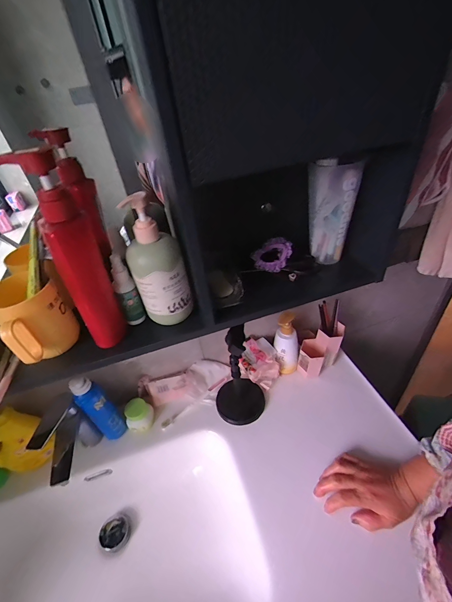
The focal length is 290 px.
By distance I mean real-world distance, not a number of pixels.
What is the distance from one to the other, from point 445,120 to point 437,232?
0.262 m

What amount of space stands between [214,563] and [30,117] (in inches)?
104.57

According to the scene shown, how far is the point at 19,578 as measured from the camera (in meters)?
0.522

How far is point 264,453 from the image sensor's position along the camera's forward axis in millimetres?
628

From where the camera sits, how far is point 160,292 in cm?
39.8

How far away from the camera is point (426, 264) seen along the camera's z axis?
0.689 m

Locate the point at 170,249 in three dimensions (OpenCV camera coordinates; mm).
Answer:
(-73, -68, 383)

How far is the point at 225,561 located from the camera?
53.9 centimetres

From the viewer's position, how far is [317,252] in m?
0.530

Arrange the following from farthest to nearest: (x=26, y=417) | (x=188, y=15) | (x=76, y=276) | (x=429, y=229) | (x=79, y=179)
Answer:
1. (x=429, y=229)
2. (x=26, y=417)
3. (x=79, y=179)
4. (x=76, y=276)
5. (x=188, y=15)

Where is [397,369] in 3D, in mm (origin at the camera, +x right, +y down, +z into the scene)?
(693, 277, 1162)

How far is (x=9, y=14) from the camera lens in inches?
68.28

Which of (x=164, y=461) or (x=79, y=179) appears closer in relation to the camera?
(x=79, y=179)

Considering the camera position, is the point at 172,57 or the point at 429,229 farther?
the point at 429,229

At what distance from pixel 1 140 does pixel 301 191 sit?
2006 millimetres

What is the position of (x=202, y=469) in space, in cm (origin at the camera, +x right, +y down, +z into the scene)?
(-5.2, 37.6, 64.3)

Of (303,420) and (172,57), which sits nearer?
(172,57)

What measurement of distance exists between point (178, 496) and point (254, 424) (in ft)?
0.769

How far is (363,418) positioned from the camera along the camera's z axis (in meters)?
0.637

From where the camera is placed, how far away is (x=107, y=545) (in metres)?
0.605

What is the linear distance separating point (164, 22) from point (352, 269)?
0.431 m

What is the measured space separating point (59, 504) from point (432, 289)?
1101mm

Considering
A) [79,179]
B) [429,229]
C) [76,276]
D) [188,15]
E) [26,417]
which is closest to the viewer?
[188,15]
